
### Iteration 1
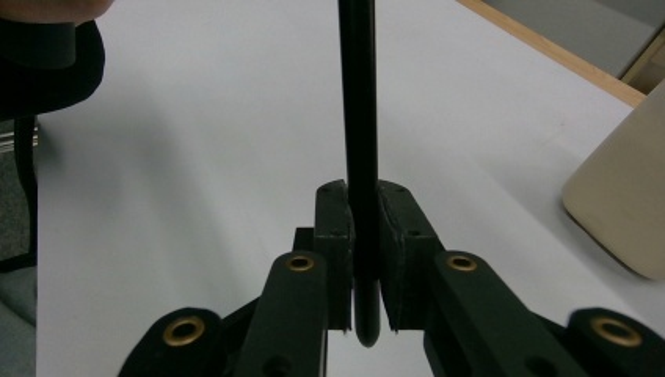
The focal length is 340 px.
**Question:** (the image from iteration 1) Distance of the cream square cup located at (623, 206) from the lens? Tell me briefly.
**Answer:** Estimated at 198 mm.


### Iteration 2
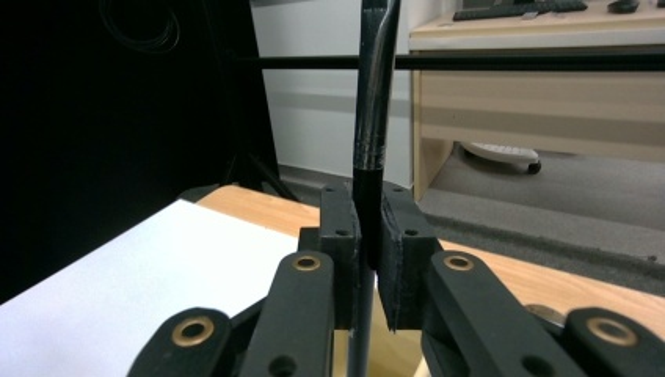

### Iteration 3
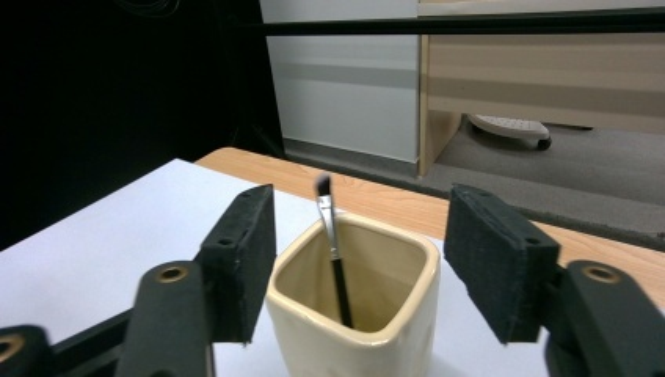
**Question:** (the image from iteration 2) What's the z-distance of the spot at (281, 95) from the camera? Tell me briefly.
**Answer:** Close to 1642 mm.

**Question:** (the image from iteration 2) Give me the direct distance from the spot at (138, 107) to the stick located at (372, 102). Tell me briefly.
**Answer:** roughly 1272 mm

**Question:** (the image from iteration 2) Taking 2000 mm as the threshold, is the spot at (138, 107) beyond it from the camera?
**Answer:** No.

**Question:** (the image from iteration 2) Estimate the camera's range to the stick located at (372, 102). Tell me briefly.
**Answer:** That's 80 mm.

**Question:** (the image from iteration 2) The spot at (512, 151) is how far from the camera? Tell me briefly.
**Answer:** The camera is 1689 mm from the spot at (512, 151).

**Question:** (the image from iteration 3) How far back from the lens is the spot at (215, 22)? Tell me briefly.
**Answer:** The depth is 1236 mm.

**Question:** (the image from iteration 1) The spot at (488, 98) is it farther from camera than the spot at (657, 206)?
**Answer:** Yes.

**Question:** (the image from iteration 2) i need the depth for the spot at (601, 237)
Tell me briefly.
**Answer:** Its depth is about 1261 mm.

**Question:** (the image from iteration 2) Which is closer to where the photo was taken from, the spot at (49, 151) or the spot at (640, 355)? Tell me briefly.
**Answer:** The spot at (640, 355) is nearer.

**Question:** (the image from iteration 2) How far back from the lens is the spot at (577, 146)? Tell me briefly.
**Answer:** Roughly 1173 mm from the viewpoint.

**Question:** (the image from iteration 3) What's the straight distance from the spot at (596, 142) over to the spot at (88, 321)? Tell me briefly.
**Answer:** Roughly 2060 mm in a straight line.

